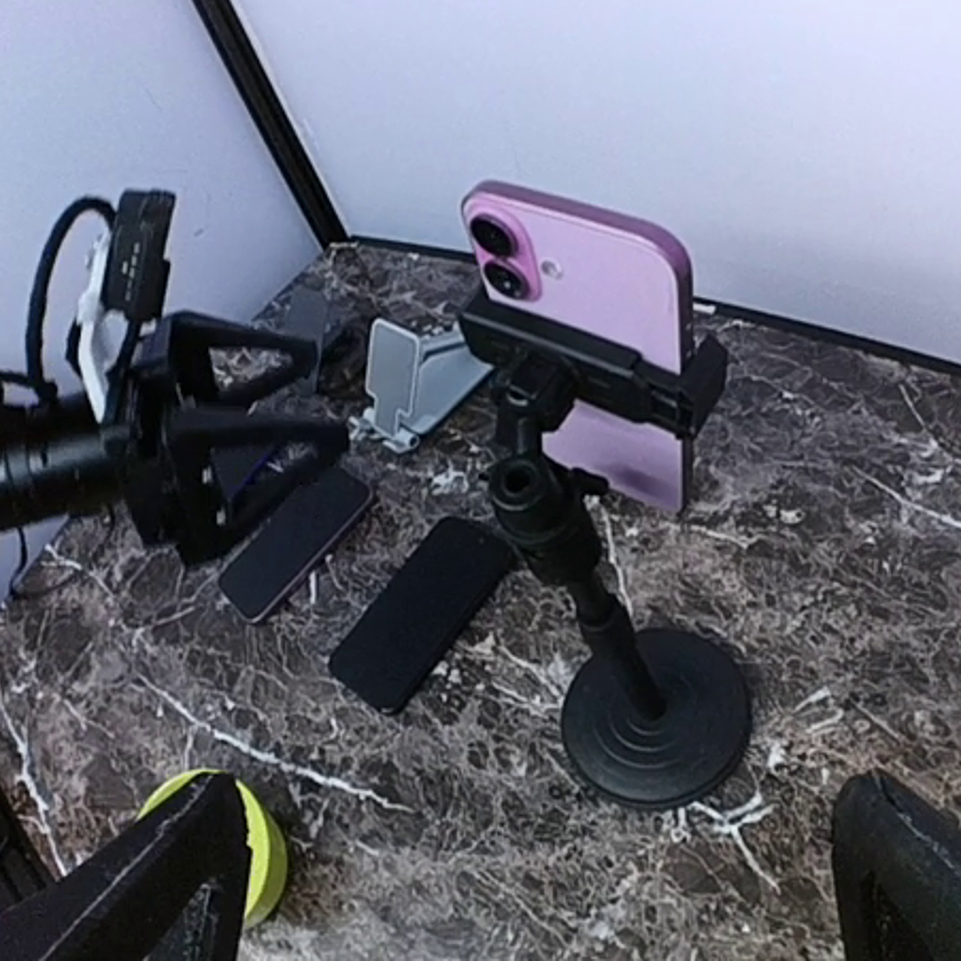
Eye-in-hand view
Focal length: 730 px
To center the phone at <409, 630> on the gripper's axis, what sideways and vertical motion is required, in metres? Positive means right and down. -0.090, 0.233
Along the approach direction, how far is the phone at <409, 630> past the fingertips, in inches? 12.8
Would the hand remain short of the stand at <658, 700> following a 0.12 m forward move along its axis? yes
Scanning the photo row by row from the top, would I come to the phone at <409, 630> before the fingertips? yes
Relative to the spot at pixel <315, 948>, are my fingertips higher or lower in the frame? higher
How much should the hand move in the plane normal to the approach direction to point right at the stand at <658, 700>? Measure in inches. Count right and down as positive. 2.5, 7.7
